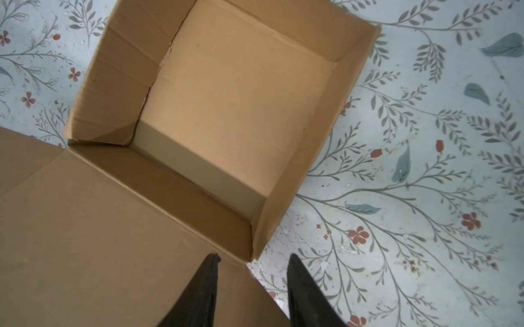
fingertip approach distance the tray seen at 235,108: 10.5 cm
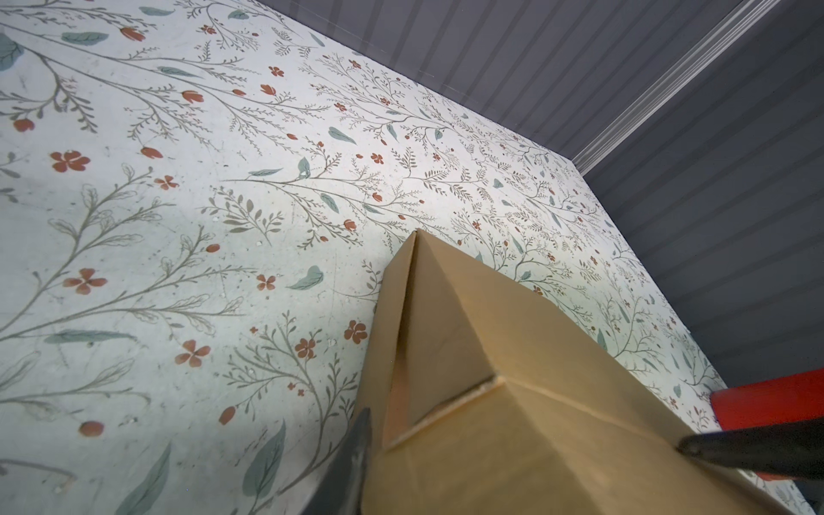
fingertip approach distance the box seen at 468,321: 2.5 cm
